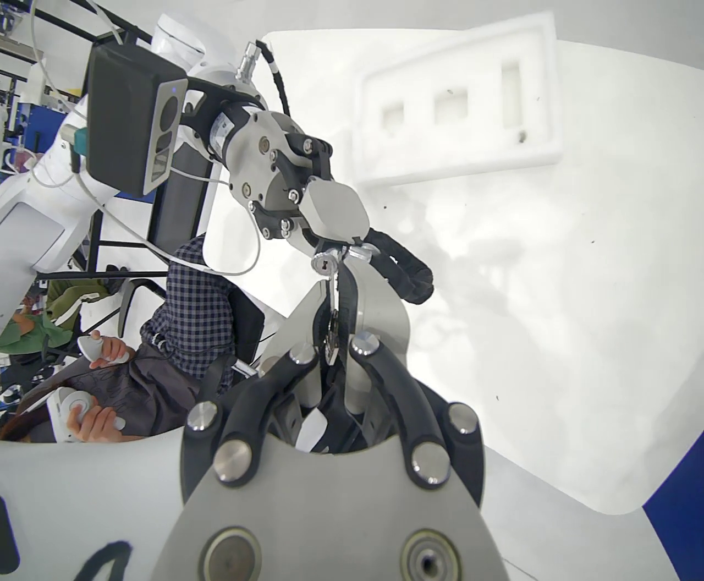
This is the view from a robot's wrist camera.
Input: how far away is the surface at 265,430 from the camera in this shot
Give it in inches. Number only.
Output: 2.6
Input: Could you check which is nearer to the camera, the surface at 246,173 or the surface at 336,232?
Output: surface at 336,232
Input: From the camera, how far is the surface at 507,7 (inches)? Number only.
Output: 33.9
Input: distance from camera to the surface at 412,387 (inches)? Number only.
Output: 2.9
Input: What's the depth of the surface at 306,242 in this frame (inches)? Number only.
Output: 7.9
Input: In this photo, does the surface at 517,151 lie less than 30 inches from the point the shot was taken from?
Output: yes
